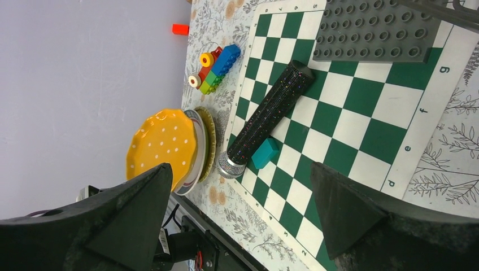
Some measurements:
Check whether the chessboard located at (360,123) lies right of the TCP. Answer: yes
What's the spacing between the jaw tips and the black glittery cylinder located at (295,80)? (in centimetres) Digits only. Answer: 19
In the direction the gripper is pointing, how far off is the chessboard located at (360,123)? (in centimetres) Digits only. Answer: 10
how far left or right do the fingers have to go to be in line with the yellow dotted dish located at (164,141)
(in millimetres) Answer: left 169
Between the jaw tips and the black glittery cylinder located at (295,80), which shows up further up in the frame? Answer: the black glittery cylinder located at (295,80)
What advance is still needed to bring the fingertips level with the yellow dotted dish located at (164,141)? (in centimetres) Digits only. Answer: 25
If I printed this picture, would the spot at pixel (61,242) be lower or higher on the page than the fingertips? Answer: lower
